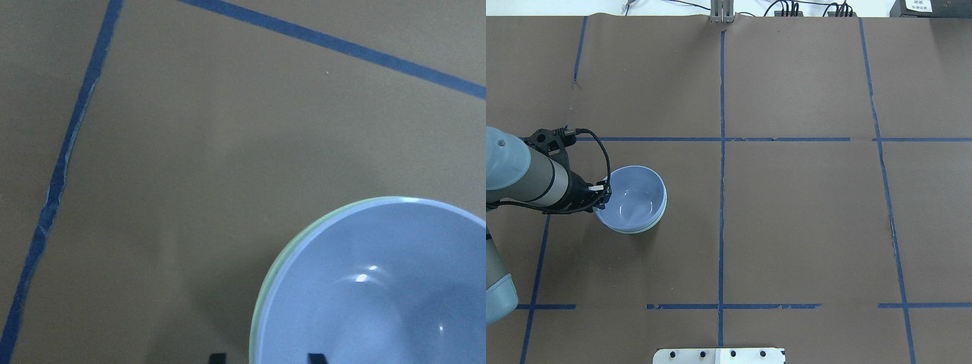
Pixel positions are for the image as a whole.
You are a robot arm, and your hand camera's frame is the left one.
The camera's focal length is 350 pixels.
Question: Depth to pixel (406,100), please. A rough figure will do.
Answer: The camera is 26 cm from pixel (406,100).

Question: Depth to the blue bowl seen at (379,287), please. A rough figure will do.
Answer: The camera is 23 cm from the blue bowl seen at (379,287).

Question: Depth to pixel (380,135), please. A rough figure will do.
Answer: The camera is 25 cm from pixel (380,135).

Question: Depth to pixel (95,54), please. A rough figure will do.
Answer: The camera is 24 cm from pixel (95,54).

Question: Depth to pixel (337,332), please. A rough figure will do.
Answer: The camera is 22 cm from pixel (337,332).

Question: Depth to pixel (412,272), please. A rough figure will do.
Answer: The camera is 22 cm from pixel (412,272).

